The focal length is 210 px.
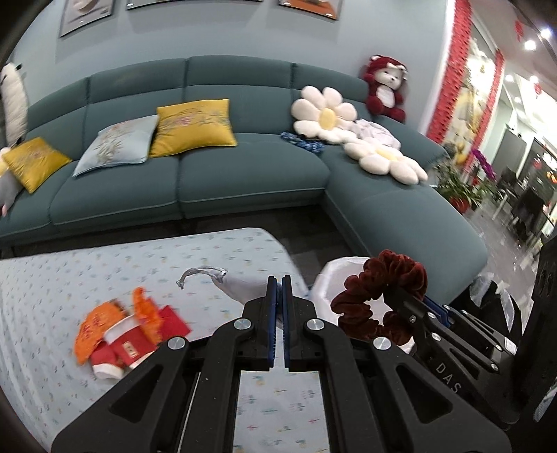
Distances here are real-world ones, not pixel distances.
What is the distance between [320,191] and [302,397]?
2.941 ft

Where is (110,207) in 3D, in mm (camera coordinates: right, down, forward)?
(-697, -79, 683)

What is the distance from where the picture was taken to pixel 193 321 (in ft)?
1.133

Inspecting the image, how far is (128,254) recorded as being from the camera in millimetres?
422

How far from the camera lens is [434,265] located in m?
0.597

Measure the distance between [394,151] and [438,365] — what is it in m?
1.356

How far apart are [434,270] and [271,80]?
1421mm

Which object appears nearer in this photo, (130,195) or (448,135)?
(130,195)

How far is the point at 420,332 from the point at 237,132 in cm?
130.4

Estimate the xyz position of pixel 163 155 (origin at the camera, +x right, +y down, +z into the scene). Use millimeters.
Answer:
(-547, -332, 869)

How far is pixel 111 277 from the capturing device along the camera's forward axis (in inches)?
14.43

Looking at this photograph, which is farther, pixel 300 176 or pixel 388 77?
pixel 388 77

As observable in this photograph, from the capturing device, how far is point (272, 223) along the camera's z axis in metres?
1.239

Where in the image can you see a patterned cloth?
[69,279]

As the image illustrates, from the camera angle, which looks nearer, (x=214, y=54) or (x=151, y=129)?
(x=151, y=129)

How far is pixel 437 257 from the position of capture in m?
0.619

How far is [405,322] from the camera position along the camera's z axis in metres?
0.130

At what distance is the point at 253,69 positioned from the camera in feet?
3.690
